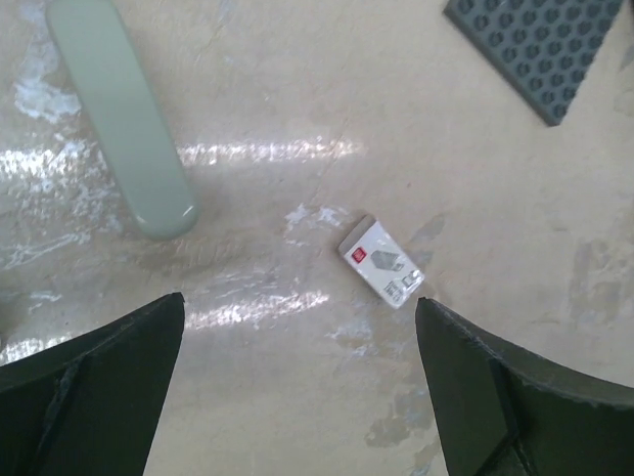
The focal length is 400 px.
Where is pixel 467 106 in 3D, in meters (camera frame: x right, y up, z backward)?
(0.106, 0.092, -0.277)

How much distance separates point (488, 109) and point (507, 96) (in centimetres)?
2.1

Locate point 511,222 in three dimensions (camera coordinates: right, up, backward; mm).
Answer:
(151, 12, -306)

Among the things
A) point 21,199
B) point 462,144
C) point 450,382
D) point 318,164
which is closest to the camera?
point 450,382

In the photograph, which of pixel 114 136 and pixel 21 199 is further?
pixel 21 199

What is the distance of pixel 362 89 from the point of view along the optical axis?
0.25 meters

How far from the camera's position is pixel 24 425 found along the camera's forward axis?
0.07 m

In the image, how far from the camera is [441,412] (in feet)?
0.39

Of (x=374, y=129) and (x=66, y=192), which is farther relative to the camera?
(x=374, y=129)

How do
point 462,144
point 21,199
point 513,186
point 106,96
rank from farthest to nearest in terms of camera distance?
point 513,186 > point 462,144 > point 21,199 > point 106,96

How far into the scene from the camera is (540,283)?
32.7 cm

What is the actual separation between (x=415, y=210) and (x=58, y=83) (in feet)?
0.70

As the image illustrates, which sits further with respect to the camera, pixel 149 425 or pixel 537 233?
pixel 537 233

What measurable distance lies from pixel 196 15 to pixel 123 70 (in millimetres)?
68

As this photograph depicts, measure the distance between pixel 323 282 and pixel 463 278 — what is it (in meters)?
0.11

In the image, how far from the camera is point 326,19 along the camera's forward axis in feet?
0.76

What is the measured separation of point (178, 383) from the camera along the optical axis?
226 millimetres

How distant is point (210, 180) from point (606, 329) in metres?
0.38

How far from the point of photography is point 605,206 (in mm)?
347

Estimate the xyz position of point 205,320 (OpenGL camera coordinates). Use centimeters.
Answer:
(-6.4, -4.7, -22.7)

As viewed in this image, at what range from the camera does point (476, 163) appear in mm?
286

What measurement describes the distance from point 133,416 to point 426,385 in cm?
23.8

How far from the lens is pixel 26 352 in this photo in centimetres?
19.5
